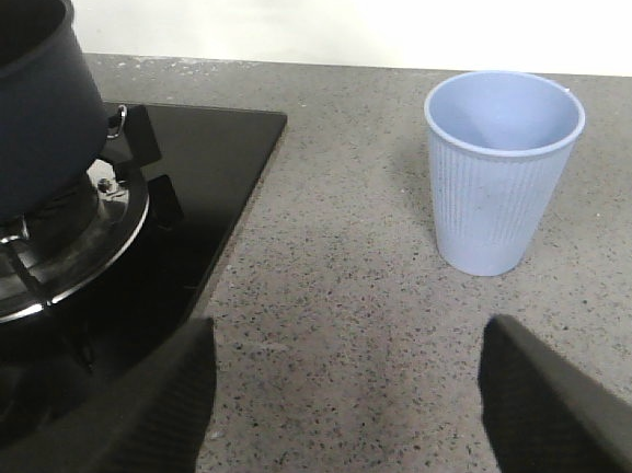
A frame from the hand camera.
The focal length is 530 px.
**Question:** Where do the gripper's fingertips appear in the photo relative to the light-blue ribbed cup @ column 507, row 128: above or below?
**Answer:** In the photo, the gripper's fingertips are below the light-blue ribbed cup @ column 507, row 128.

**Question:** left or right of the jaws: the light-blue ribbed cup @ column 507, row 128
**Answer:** Right, I think.

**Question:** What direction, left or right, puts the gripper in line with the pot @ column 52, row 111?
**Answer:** It's left for the pot @ column 52, row 111.

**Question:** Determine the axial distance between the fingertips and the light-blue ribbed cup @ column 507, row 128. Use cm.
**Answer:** About 20.3 centimetres.

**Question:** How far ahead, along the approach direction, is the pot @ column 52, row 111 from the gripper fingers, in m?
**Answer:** Roughly 0.193 metres.

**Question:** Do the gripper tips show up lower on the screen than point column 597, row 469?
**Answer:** No.

